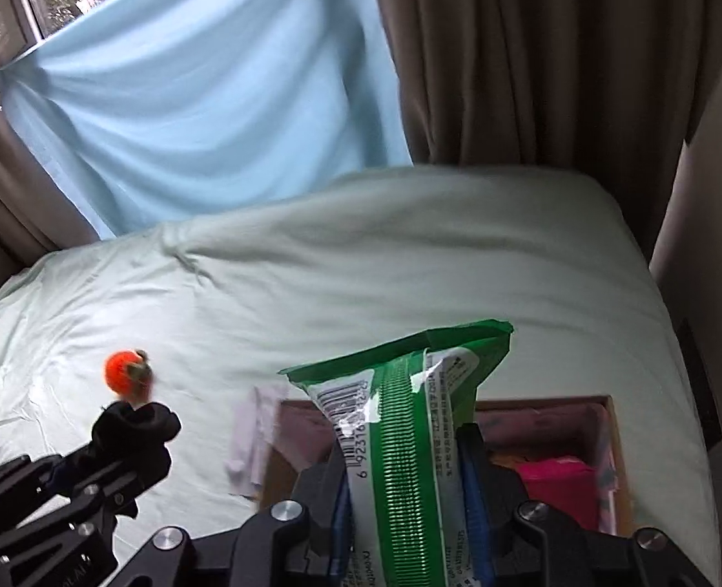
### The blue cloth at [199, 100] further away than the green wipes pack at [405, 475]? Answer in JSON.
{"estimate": true}

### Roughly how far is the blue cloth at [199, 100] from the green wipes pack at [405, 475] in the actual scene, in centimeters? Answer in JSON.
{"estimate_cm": 103.0}

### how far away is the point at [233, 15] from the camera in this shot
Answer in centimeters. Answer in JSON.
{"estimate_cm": 69.3}

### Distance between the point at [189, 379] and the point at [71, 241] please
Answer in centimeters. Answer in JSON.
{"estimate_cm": 97.3}

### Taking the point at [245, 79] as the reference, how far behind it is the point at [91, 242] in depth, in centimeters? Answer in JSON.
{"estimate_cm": 37.7}

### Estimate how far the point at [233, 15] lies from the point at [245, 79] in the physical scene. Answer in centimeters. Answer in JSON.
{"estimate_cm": 16.8}

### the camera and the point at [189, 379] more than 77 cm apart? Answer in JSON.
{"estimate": false}

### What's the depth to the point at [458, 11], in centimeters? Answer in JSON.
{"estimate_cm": 46.5}

